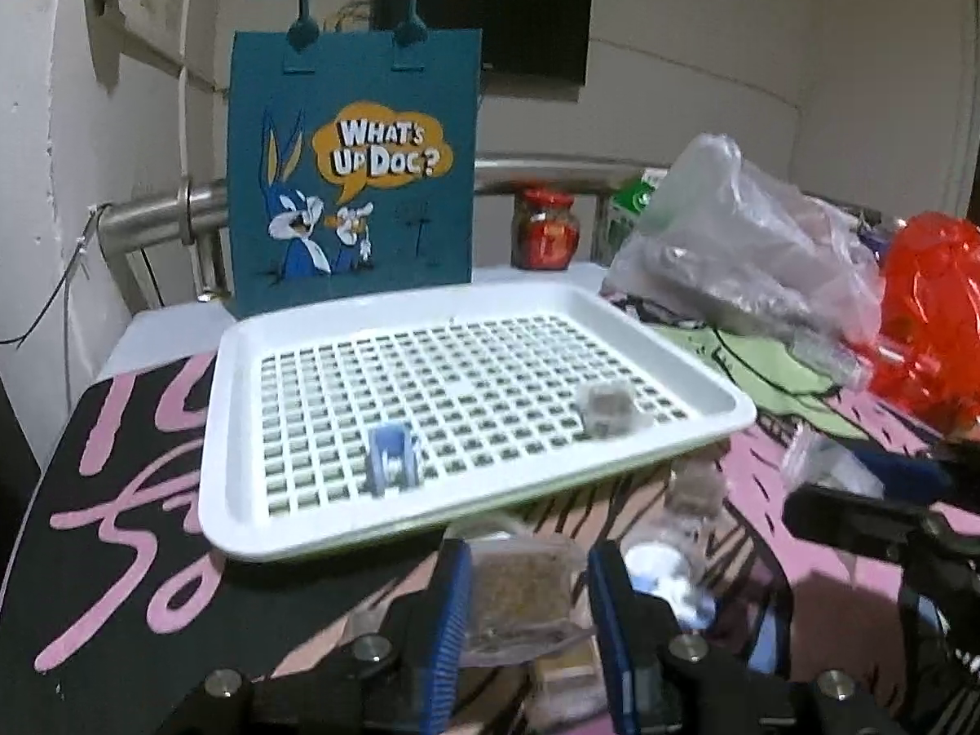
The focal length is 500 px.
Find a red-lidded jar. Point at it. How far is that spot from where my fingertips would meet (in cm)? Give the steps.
Where the fingertips would meet: pixel (529, 553), depth ≈ 13.1 cm
Red-lidded jar: pixel (545, 226), depth ≈ 59.4 cm
Forward = object depth - fingertip depth = 59.4 - 13.1 = 46.3 cm
Right of the fingertips ≈ 1.8 cm
Down from the fingertips ≈ -28.1 cm
Distance = sqrt(forward^2 + right^2 + down^2) = sqrt(46.3^2 + 1.8^2 + (-28.1)^2) = 54.2 cm
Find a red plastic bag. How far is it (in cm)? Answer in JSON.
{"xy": [953, 312], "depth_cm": 34.3}
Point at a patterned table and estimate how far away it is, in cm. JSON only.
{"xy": [128, 524], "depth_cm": 20.8}
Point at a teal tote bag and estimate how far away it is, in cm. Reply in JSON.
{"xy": [353, 173], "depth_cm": 43.8}
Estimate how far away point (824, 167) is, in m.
2.051
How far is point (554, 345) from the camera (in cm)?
40.5
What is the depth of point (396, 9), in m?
1.114
